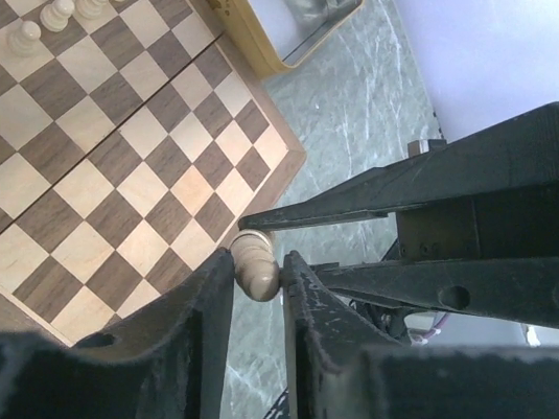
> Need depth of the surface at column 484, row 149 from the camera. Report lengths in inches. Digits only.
5.6
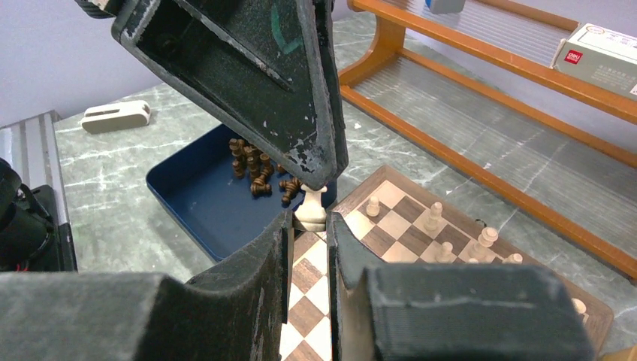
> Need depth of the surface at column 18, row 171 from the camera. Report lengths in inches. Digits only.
19.8
